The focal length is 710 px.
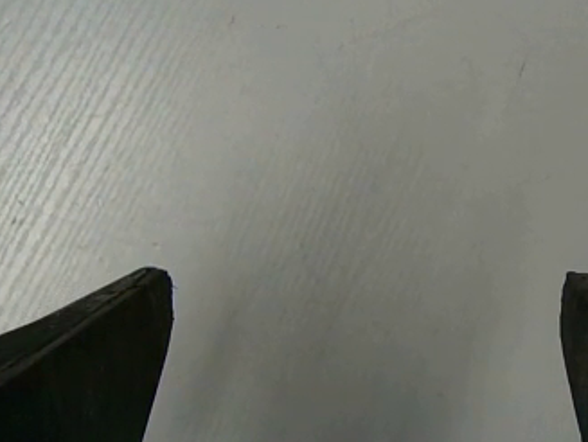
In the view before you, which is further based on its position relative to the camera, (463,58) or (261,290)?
(463,58)

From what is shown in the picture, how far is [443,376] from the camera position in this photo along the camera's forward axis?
1.122 feet

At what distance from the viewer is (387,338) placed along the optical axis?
1.108ft

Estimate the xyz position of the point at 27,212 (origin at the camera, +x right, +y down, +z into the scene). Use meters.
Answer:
(-0.110, -0.003, 0.311)

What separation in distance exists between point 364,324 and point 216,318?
0.069 meters

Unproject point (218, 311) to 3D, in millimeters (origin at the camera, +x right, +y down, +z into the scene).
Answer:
(-33, 41, 324)

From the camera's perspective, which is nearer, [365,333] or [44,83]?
[44,83]

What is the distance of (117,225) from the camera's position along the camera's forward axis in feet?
1.041

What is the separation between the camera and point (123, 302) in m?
0.129

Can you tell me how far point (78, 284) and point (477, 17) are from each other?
9.09 inches

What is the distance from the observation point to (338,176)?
337mm

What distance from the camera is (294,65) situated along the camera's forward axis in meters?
0.335

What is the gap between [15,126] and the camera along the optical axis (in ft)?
1.022

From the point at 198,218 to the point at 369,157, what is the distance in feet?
0.280

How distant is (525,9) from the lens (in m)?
0.359

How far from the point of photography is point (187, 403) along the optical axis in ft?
1.048

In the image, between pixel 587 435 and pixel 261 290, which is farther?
pixel 261 290

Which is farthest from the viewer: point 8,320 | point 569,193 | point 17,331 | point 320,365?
point 569,193

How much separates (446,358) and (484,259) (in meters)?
0.053

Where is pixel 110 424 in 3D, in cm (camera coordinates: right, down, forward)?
(-3.0, 3.4, 12.4)

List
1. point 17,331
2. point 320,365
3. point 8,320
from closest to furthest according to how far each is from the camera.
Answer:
1. point 17,331
2. point 8,320
3. point 320,365

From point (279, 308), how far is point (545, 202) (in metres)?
0.149

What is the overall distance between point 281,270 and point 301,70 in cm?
9.4
